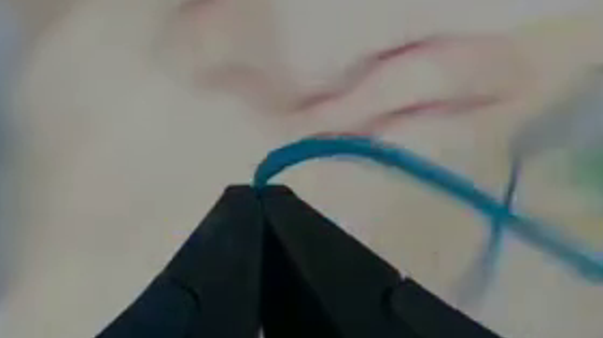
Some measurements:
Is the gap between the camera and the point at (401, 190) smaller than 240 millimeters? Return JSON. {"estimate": false}
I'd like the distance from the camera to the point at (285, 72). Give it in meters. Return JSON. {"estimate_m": 0.304}
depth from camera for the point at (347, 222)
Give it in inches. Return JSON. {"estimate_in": 11.7}
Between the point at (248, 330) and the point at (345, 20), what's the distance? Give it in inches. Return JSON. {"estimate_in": 9.9}
